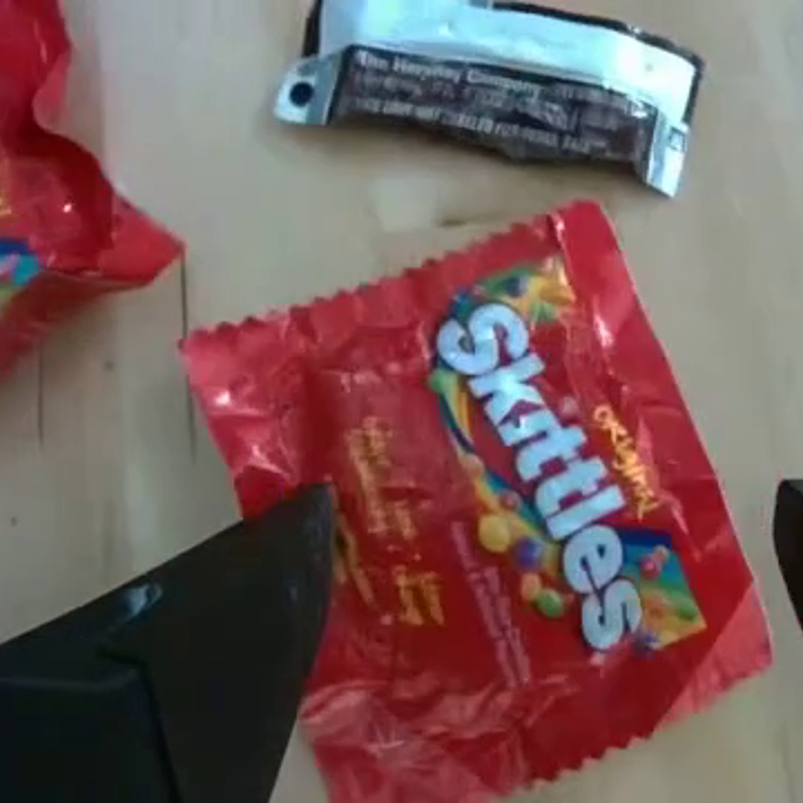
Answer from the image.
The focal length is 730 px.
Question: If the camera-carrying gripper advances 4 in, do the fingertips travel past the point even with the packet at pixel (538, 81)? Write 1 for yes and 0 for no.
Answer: 1

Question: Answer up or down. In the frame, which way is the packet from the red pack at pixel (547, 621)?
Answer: up

